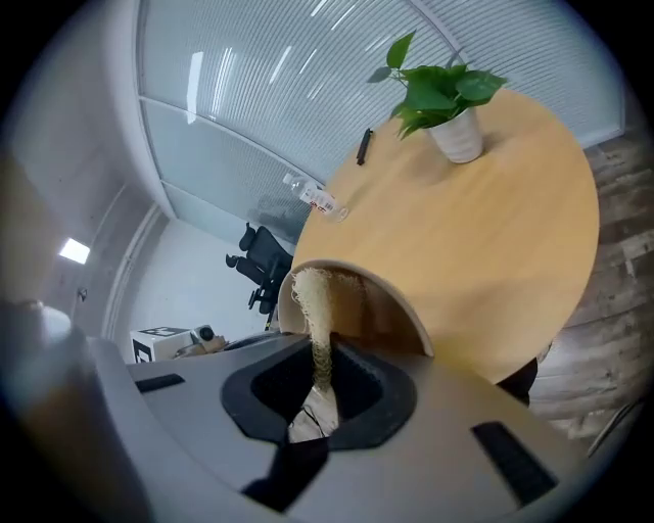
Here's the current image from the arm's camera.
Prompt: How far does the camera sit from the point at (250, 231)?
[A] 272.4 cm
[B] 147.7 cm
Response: B

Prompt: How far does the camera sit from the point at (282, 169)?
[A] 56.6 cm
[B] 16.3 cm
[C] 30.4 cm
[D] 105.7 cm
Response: D

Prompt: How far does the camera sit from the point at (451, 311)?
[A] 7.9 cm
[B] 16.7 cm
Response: B

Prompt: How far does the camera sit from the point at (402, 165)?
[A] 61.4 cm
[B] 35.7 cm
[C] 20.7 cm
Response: B

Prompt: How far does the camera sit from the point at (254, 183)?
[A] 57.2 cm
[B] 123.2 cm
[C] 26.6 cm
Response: B

